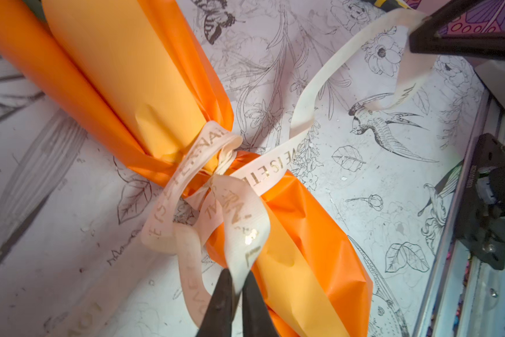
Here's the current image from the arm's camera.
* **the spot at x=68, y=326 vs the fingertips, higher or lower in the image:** Lower.
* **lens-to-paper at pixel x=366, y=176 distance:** 25 cm.
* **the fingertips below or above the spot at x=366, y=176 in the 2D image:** Below.
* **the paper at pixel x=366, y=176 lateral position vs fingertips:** 17 cm to the right.
